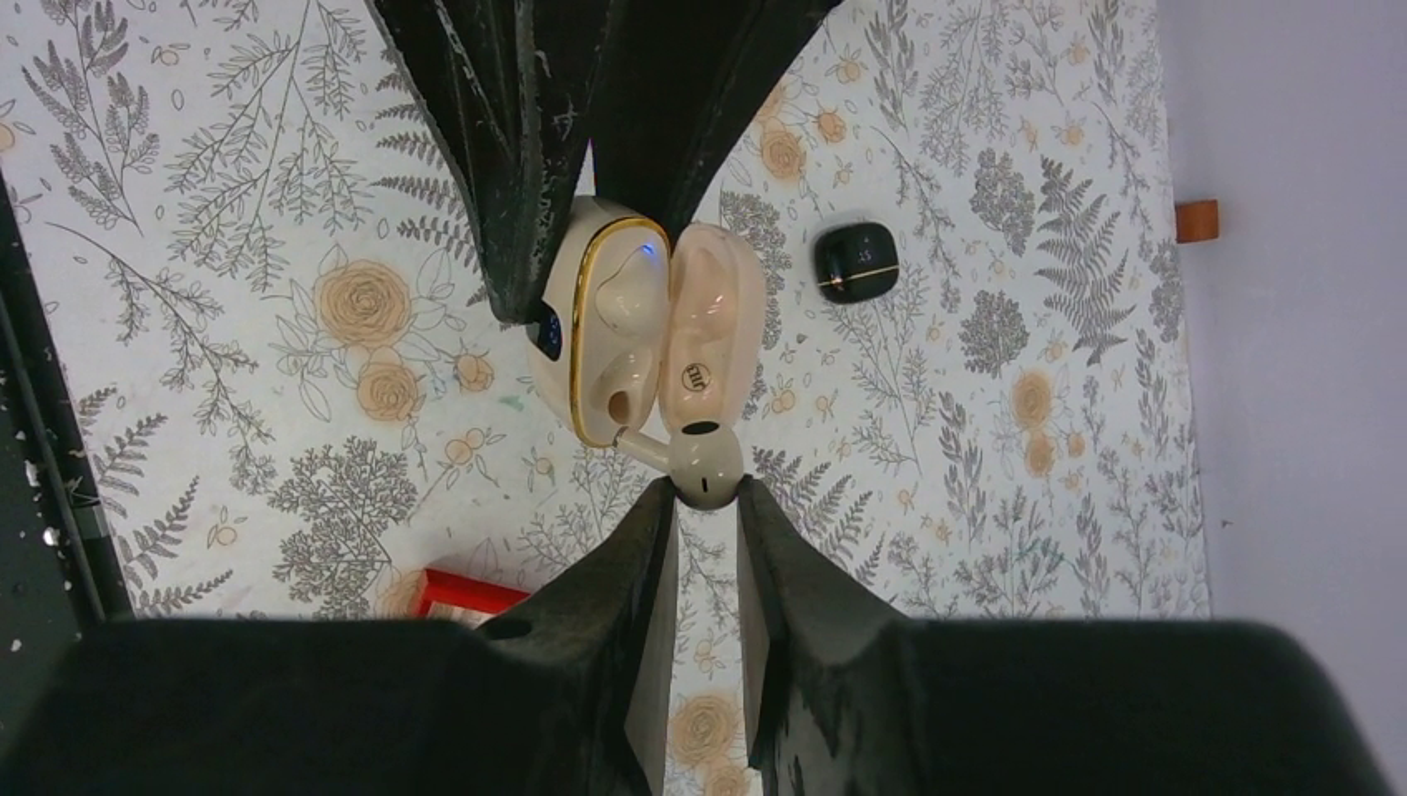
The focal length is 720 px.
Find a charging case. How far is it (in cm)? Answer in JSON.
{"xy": [647, 330], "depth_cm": 14.9}
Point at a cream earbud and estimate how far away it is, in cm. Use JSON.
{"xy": [701, 456], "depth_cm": 13.8}
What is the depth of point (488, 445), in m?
0.353
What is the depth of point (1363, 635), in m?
0.534
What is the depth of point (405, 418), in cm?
33.6
